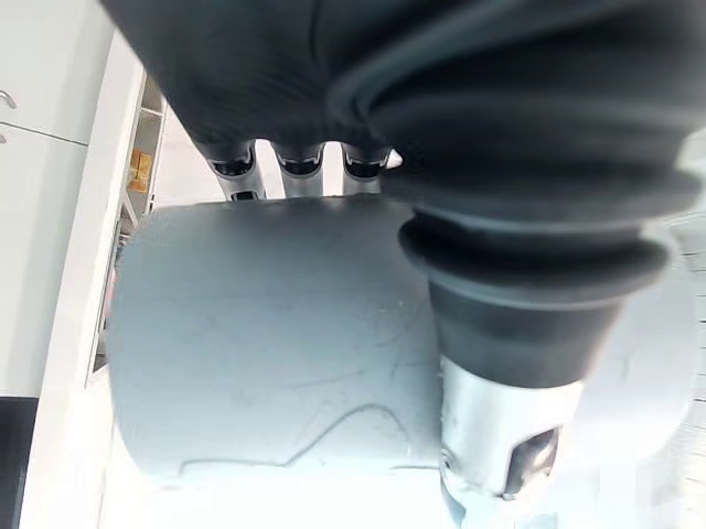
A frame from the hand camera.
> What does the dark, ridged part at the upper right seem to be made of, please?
It seems to be made of rubber.
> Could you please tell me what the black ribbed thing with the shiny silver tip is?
It looks like a finger or thumb of a robotic hand.
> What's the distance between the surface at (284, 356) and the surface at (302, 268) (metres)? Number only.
0.022
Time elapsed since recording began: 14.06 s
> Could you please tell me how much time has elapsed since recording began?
14.06 s
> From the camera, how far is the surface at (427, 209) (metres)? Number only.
0.057
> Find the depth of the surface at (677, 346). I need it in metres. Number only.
0.083
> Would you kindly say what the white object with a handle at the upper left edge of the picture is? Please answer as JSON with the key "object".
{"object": "cabinet"}
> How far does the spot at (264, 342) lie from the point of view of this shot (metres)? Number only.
0.081
